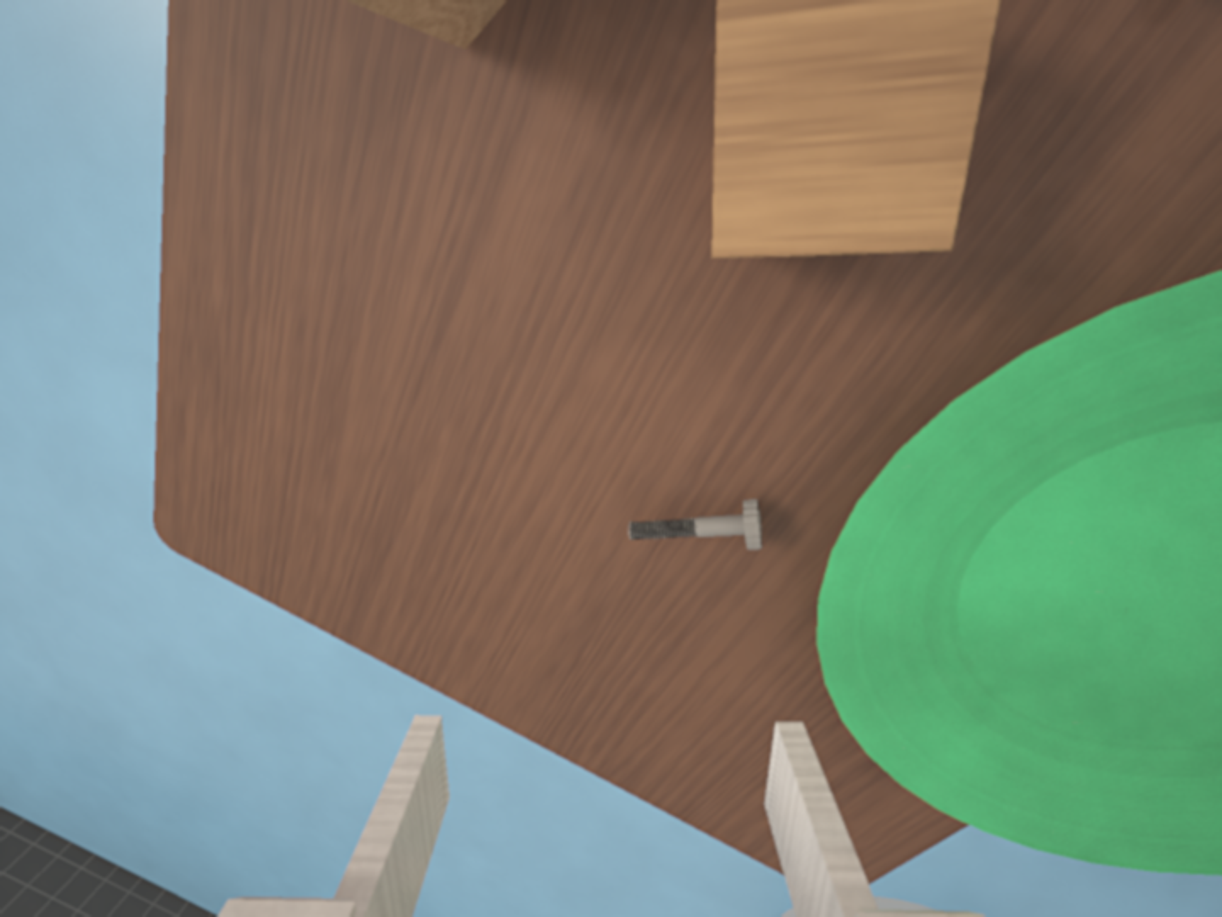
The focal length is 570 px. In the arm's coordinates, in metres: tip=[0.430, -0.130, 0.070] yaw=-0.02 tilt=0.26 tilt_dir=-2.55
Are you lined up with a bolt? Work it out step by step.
Bolt: pixel (705, 527)
Spot straight below the gripper: (674, 491)
Offset right in the picture ≈ 0.011 m
Offset up in the picture ≈ -0.006 m
Picture right, in the arm's axes = (cos(yaw), sin(yaw)) = (cos(-0.02), sin(-0.02)) = (1.000, -0.020)
Picture up, in the arm's axes = (-sin(yaw), cos(yaw)) = (0.020, 1.000)
Move = offset right × picture right + offset up × picture up = 0.011 × (1.000, -0.020) + (-0.006) × (0.020, 1.000) = (0.011, -0.006) m
Goal = tip + move = (0.430, -0.130) + (0.011, -0.006) = (0.441, -0.136) m
Distance to move = √(0.011² + (-0.006)²) = 0.013 m
Lined up (within 0.02 m)? 0.013 < 0.02, so yes
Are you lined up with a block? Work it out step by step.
Block: pixel (844, 123)
Spot straight below the gripper: (674, 491)
Offset right in the picture ≈ 0.027 m
Offset up in the picture ≈ 0.096 m
Picture right, in the arm's axes = (cos(yaw), sin(yaw)) = (cos(-0.02), sin(-0.02)) = (1.000, -0.020)
Picture up, in the arm's axes = (-sin(yaw), cos(yaw)) = (0.020, 1.000)
Move = offset right × picture right + offset up × picture up = 0.027 × (1.000, -0.020) + 0.096 × (0.020, 1.000) = (0.029, 0.095) m
Goal = tip + move = (0.430, -0.130) + (0.029, 0.095) = (0.459, -0.035) m
Distance to move = √(0.029² + 0.095²) = 0.099 m
Lined up (within 0.02 m)? 0.099 ≥ 0.02, so no
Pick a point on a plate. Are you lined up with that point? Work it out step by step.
Plate: pixel (1053, 596)
Spot straight below the gripper: (674, 491)
Offset right in the picture ≈ 0.107 m
Offset up in the picture ≈ -0.017 m
Picture right, in the arm's axes = (cos(yaw), sin(yaw)) = (cos(-0.02), sin(-0.02)) = (1.000, -0.020)
Picture up, in the arm's axes = (-sin(yaw), cos(yaw)) = (0.020, 1.000)
Move = offset right × picture right + offset up × picture up = 0.107 × (1.000, -0.020) + (-0.017) × (0.020, 1.000) = (0.107, -0.019) m
Goal = tip + move = (0.430, -0.130) + (0.107, -0.019) = (0.537, -0.149) m
Distance to move = √(0.107² + (-0.019)²) = 0.109 m
Lined up (within 0.02 m)? 0.109 ≥ 0.02, so no
